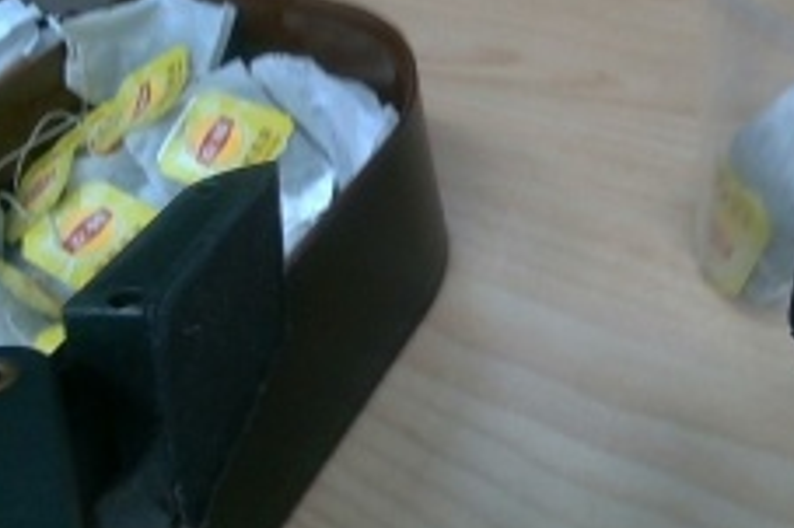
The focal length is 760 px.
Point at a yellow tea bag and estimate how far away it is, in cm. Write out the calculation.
Pixel: (232, 134)
Opposite edges: (161, 149), (285, 113)
Apparent span = sqrt((285 - 161)**2 + (149 - 113)**2) = 129 px
Real span ~ 3.4 cm
Depth = focal length * real span / apparent span = 760 * 3.4 / 129 = 20.0 cm
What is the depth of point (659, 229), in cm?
21.6
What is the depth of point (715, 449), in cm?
17.2
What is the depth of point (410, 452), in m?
0.180
